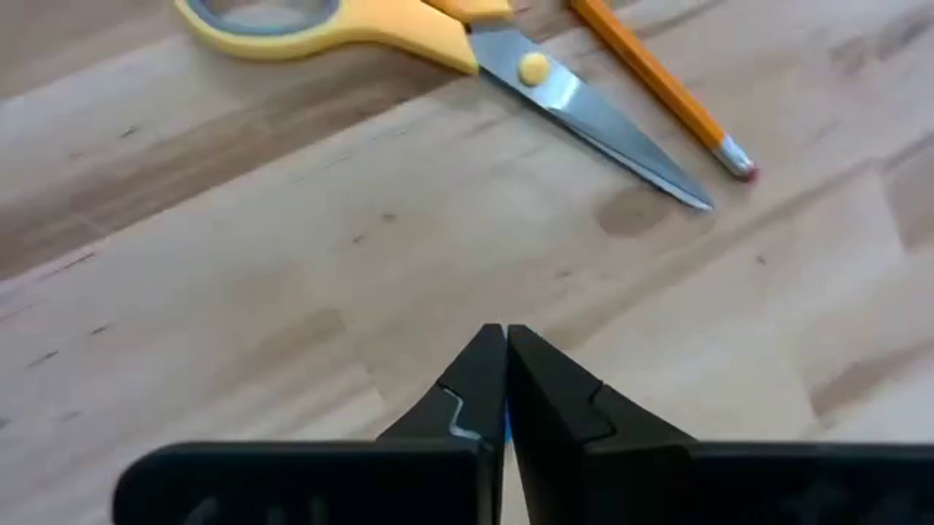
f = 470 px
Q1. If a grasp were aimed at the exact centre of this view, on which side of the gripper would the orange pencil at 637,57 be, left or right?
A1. right

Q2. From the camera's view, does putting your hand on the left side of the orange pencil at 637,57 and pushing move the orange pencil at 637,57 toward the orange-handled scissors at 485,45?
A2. no

